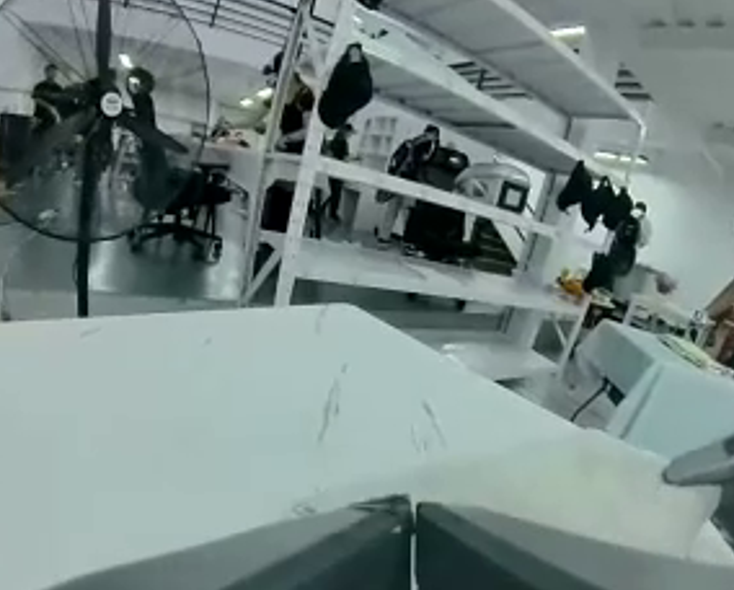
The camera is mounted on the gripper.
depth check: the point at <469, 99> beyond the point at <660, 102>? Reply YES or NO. NO.
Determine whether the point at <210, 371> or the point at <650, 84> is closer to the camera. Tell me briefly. The point at <210, 371> is in front.
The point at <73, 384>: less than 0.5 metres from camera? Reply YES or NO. YES.
